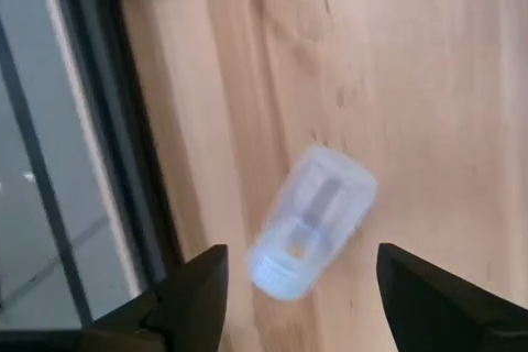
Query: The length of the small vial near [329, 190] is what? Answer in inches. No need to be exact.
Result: 3 inches
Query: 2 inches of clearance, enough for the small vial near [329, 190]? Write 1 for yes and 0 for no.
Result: 1
